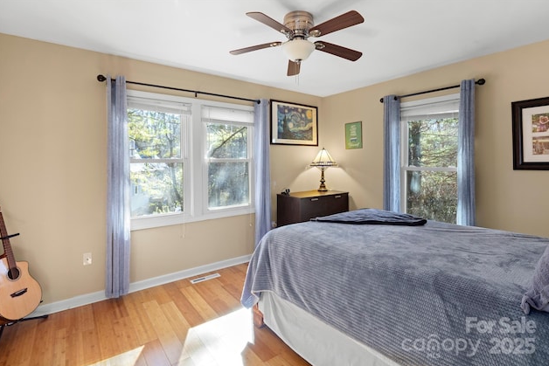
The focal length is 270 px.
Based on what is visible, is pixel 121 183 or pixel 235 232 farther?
pixel 235 232

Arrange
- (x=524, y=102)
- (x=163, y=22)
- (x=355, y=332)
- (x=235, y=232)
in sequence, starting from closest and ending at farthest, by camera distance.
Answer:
1. (x=355, y=332)
2. (x=163, y=22)
3. (x=524, y=102)
4. (x=235, y=232)

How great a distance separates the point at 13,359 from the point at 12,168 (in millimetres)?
1475

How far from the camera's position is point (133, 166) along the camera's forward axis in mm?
2949

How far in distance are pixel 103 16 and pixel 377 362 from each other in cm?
289

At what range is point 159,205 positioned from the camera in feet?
10.3

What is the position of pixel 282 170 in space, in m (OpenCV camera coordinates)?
(0.13, -0.19, 4.11)

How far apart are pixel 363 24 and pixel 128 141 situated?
2451 millimetres

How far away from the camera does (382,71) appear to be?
3280 mm

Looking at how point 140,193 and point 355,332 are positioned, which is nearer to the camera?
point 355,332

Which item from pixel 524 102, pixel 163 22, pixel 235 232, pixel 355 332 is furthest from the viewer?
pixel 235 232

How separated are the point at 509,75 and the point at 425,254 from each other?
233cm

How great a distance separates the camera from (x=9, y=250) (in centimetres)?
214

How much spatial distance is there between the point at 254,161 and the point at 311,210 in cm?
103

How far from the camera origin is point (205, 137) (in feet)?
11.1

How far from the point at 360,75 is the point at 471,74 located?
1176 mm

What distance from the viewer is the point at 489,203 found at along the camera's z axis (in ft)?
9.30

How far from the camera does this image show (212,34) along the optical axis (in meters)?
2.35

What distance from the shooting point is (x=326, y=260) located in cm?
168

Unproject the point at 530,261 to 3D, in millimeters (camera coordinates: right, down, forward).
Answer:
(1341, 412, 1423)

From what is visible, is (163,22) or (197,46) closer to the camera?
(163,22)

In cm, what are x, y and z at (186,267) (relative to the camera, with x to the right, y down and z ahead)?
(-105, 101, 327)

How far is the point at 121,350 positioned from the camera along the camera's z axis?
1970mm
